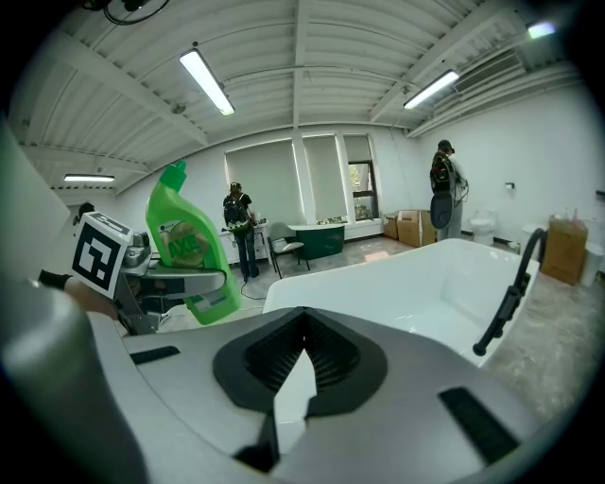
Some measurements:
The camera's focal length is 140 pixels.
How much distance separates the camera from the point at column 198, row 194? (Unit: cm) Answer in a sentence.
The estimated depth of the point at column 198, row 194 from the camera is 269.6 centimeters.
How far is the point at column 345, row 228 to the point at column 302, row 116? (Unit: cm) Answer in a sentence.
distance from the point at column 345, row 228 to the point at column 302, row 116 is roughly 252.6 centimeters
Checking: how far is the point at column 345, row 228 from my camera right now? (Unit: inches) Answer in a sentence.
The point at column 345, row 228 has a depth from the camera of 122.9 inches.
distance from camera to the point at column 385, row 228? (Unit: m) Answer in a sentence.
From where the picture was taken, the point at column 385, row 228 is about 3.011 meters away.
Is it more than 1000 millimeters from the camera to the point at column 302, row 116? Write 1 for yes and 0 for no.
1
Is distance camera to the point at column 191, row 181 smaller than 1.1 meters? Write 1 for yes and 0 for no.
0
